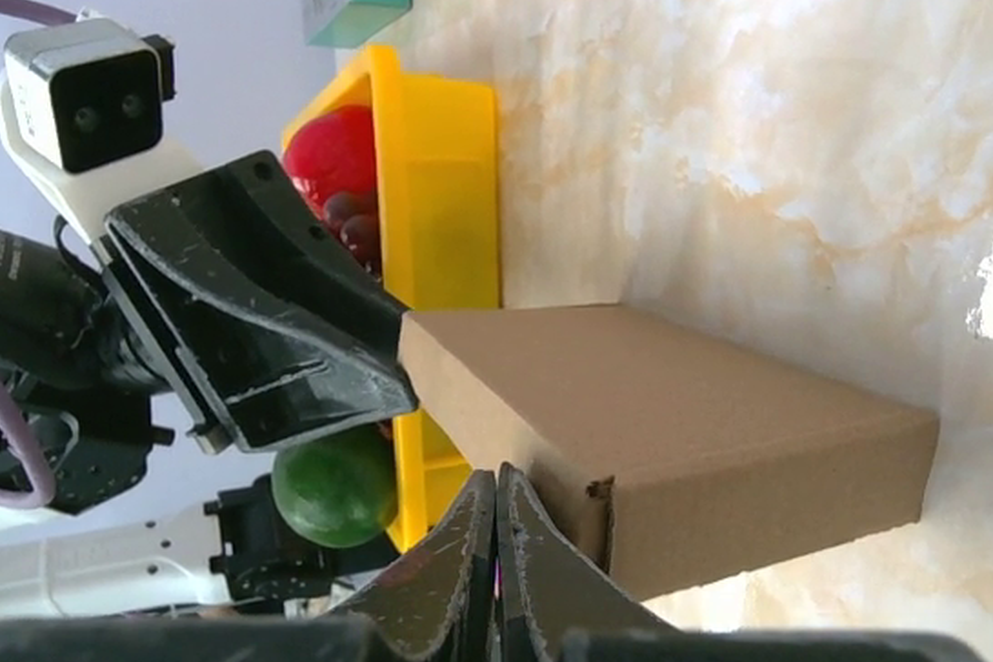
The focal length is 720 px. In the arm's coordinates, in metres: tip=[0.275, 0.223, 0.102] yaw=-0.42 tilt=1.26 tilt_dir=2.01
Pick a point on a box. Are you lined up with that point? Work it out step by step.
Box: at (695, 461)
Where the gripper would land if it went straight down: (819, 439)
Error right in the image ≈ 0.029 m, ignoring height (the point only appears left of the landing spot because of the viewpoint)
Error up in the image ≈ 0.011 m, ignoring height (the point only appears below the landing spot because of the viewpoint)
Image right, in the arm's axes = (cos(yaw), sin(yaw)) = (cos(-0.42), sin(-0.42)) = (0.913, -0.408)
Image up, in the arm's axes = (-sin(yaw), cos(yaw)) = (0.408, 0.913)
Move = error right × image right + error up × image up = 0.029 × (0.913, -0.408) + 0.011 × (0.408, 0.913) = (0.031, -0.002) m
Target = tip + move = (0.275, 0.223) + (0.031, -0.002) = (0.306, 0.221) m
Length of the move = √(0.031² + (-0.002)²) = 0.031 m
Lined up (within 0.02 m)? 0.031 ≥ 0.02, so no
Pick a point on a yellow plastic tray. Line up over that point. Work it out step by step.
Yellow plastic tray: at (433, 120)
Where the gripper would land if it went straight down: (819, 439)
Error right in the image ≈ -0.202 m
Error up in the image ≈ 0.104 m
Image right, in the arm's axes = (cos(yaw), sin(yaw)) = (cos(-0.42), sin(-0.42)) = (0.913, -0.408)
Image up, in the arm's axes = (-sin(yaw), cos(yaw)) = (0.408, 0.913)
Move = error right × image right + error up × image up = -0.202 × (0.913, -0.408) + 0.104 × (0.408, 0.913) = (-0.142, 0.177) m
Target = tip + move = (0.275, 0.223) + (-0.142, 0.177) = (0.133, 0.400) m
Length of the move = √((-0.142)² + 0.177²) = 0.227 m
Lined up to begin with (within 0.02 m)? 0.227 ≥ 0.02, so no
